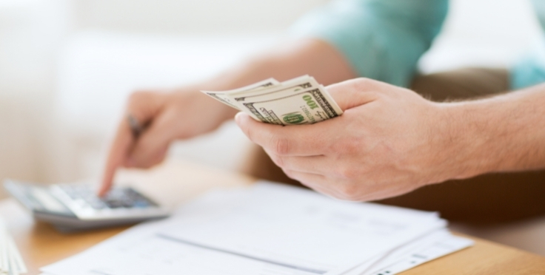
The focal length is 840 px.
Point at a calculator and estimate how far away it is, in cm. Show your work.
Location: (84, 205)
Edges: (7, 190), (168, 214)
Apparent span = √((168 - 7)² + (214 - 190)²) = 163 px
Physical span ≈ 14.5 cm
Depth = focal length × physical span / apparent span = 840 × 14.5 / 163 = 74.7 cm
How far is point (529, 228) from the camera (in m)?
0.95
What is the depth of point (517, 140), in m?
0.66
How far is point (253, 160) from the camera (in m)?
0.93
